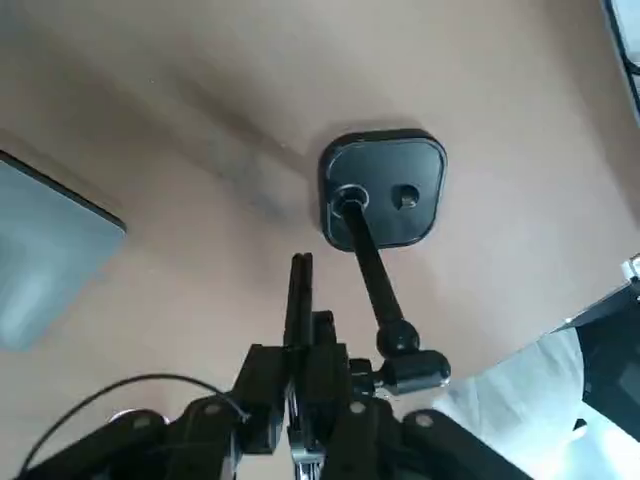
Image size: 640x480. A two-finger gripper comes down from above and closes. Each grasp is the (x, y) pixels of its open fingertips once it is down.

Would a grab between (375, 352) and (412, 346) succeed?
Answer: No

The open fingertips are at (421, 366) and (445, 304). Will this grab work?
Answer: Yes

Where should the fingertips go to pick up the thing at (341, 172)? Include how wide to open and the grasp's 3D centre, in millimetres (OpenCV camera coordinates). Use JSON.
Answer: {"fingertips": [[336, 350], [451, 336]], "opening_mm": 72, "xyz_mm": [44, 60, 233]}

